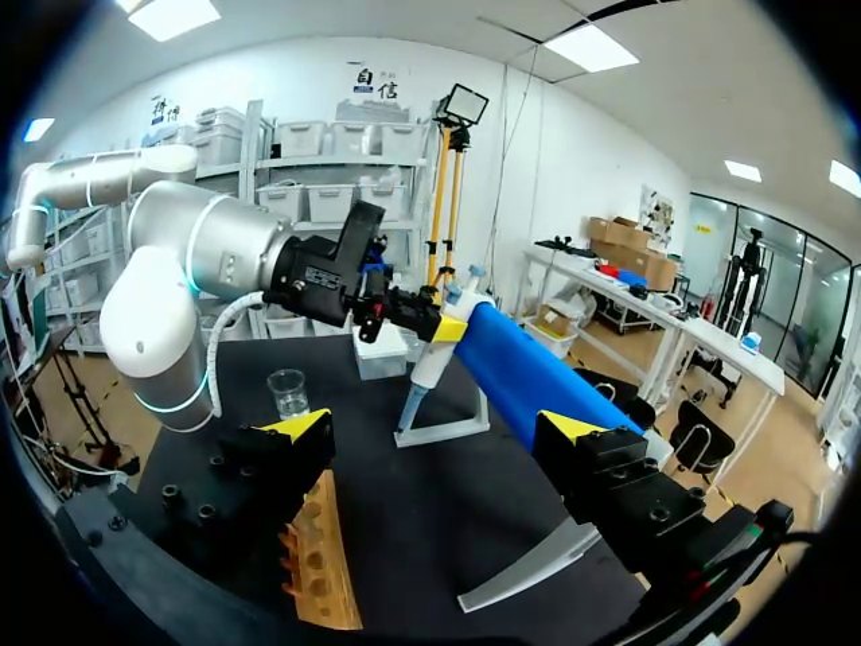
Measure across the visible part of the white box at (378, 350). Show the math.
Physical size ≈ 10.7 cm
Edges: (356, 354), (407, 347)
Size in pixels = √((407 − 356)² + (354 − 347)²) = 51 px
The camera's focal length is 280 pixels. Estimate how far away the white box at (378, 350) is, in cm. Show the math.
Distance = focal length × physical size ÷ size in pixels = 280 × 10.7 ÷ 51 = 58.7 cm
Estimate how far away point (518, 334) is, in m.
0.239
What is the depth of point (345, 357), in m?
0.651
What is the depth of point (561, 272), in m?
2.067
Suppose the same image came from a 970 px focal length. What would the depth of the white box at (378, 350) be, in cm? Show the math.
Distance = focal length × physical size ÷ size in pixels = 970 × 10.7 ÷ 51 = 203.5 cm
